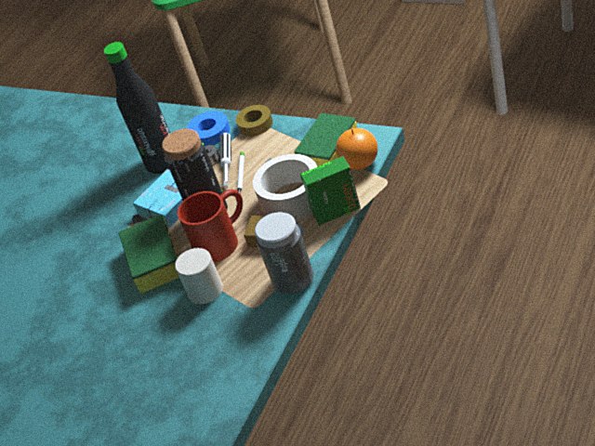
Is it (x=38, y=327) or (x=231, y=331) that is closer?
(x=231, y=331)

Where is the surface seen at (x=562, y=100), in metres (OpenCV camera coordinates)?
(0.679, -0.313, 2.563)

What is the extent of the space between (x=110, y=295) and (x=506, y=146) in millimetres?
1329

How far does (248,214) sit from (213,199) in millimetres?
82

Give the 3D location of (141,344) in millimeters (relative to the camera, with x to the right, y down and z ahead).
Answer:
(-215, 168, 1384)

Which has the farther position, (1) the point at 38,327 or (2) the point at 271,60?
(2) the point at 271,60

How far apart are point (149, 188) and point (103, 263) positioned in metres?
0.144

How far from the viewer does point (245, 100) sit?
2.887 m

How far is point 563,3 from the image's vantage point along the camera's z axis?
270.4 cm

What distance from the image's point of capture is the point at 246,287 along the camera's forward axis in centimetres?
141.3

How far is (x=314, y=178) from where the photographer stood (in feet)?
4.649

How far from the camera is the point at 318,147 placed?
1.557 metres

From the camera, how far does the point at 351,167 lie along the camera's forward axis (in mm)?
1515

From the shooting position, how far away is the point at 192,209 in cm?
147.0

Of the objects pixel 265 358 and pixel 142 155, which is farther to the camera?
pixel 142 155

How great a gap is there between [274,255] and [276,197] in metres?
0.158

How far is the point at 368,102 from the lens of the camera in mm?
2746
